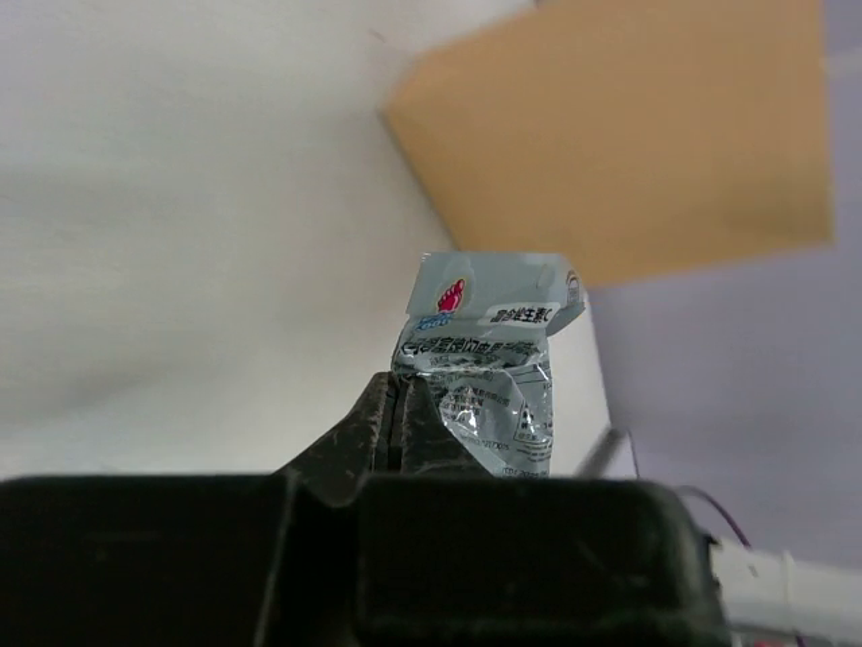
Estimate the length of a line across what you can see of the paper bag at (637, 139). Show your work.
Real size ≈ 27.2 cm
Edges: (403, 151), (826, 131)
Size in pixels = √((826 − 403)² + (151 − 131)²) = 423 px
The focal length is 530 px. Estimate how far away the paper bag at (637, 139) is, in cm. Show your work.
Depth = focal length × real size / size in pixels = 530 × 27.2 / 423 = 34.1 cm
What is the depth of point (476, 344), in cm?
15.8
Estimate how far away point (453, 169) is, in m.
0.413
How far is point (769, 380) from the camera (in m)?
0.721
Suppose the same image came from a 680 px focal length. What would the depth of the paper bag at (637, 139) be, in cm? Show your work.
Depth = focal length × real size / size in pixels = 680 × 27.2 / 423 = 43.7 cm
